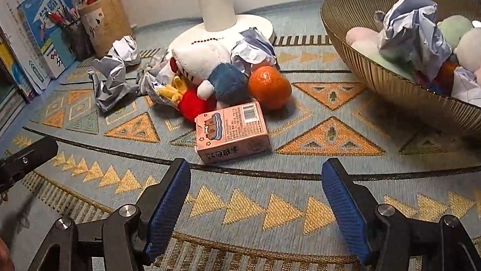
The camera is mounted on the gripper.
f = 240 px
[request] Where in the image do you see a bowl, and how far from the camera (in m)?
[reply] <364, 8>, 0.263 m
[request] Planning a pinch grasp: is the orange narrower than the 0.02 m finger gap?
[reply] no
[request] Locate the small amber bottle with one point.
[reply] not in this picture
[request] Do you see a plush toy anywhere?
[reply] yes
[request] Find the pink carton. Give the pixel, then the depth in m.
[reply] <231, 132>, 0.184 m
